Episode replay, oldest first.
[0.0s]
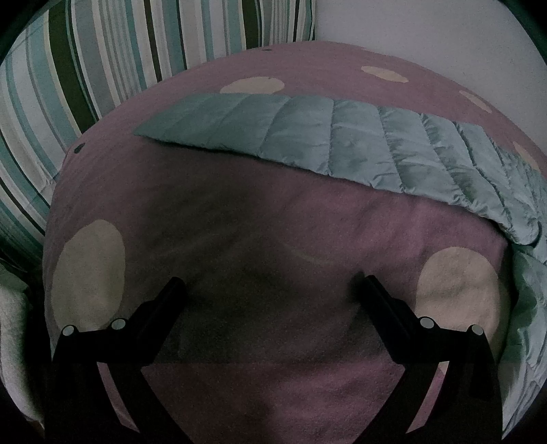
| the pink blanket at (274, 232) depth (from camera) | 12.1 centimetres |
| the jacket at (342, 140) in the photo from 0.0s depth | 15.2 centimetres |
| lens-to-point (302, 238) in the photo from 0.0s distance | 11.7 centimetres |
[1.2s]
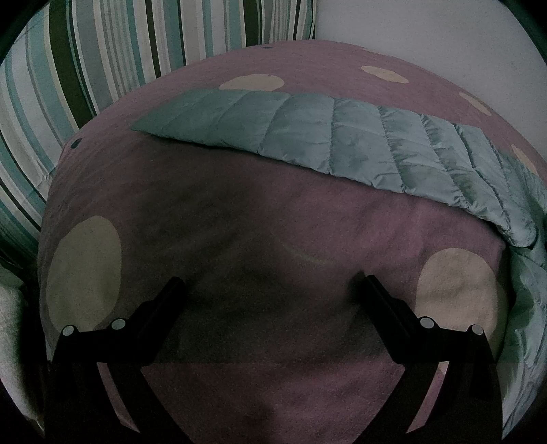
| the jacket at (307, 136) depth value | 15.4 centimetres |
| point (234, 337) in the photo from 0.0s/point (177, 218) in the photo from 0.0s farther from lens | Point (177, 218) in the photo from 0.0s |
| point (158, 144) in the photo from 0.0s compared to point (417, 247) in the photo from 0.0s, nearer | Point (417, 247) in the photo from 0.0s |
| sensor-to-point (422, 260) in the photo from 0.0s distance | 10.3 centimetres |
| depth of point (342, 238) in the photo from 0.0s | 11.5 centimetres |
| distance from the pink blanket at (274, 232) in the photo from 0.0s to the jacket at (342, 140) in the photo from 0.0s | 9.6 centimetres |
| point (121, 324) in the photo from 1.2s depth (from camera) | 5.7 centimetres |
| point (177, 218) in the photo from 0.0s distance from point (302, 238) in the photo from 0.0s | 8.3 centimetres |
